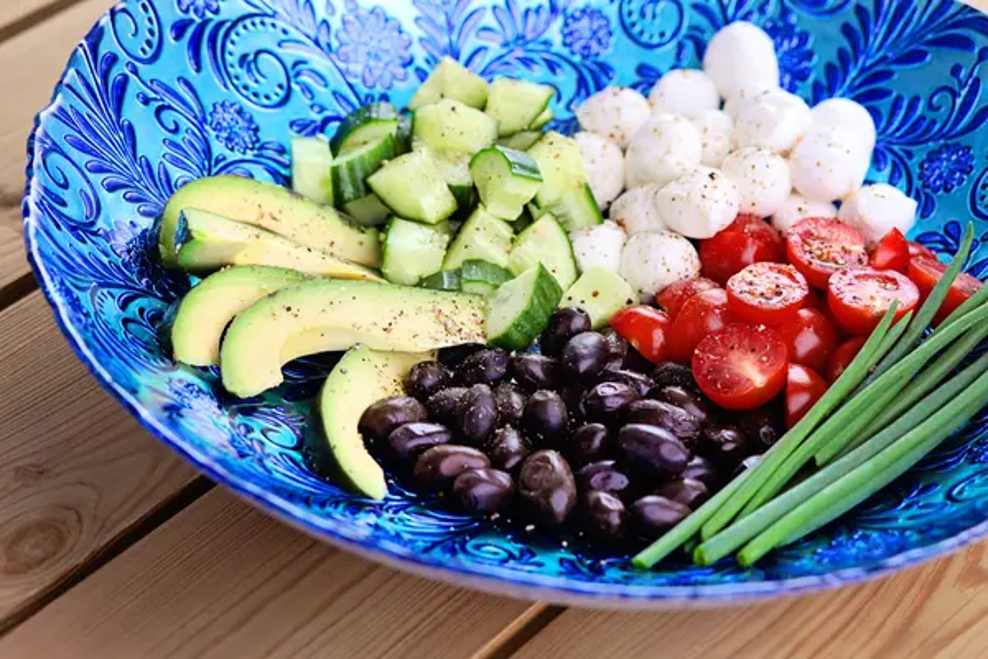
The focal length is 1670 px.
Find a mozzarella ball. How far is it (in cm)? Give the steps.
Position in the image: (657, 261)
Edges: (621, 267), (697, 254)
Span in pixels = √((697 - 621)² + (267 - 254)²) = 77 px
Real span ≈ 2.5 cm
Distance = focal length · real span / span in pixels = 1670 · 2.5 / 77 = 54.2 cm
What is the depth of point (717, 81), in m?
0.601
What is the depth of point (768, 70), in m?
0.597
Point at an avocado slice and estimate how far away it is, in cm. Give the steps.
Position in the image: (343, 323)
Edges: (221, 350), (481, 303)
Span in pixels = √((481 - 221)² + (350 - 303)²) = 264 px
Real span ≈ 7.6 cm
Distance = focal length · real span / span in pixels = 1670 · 7.6 / 264 = 48.1 cm
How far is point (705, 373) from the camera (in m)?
0.481
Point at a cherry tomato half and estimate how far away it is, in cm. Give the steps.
Position in the image: (741, 366)
Edges: (694, 376), (786, 356)
Span in pixels = √((786 - 694)² + (376 - 356)²) = 94 px
Real span ≈ 2.7 cm
Distance = focal length · real span / span in pixels = 1670 · 2.7 / 94 = 48.0 cm
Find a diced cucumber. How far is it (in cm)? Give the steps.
Position in the image: (522, 308)
Edges: (493, 345), (549, 274)
Span in pixels = √((549 - 493)² + (345 - 274)²) = 90 px
Real span ≈ 2.7 cm
Distance = focal length · real span / span in pixels = 1670 · 2.7 / 90 = 50.1 cm
